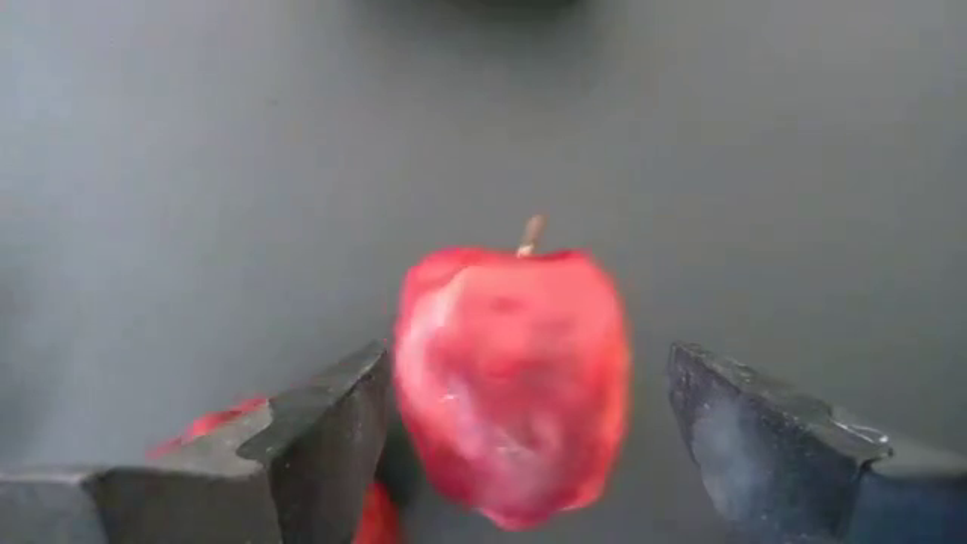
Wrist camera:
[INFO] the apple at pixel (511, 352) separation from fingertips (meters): 0.005
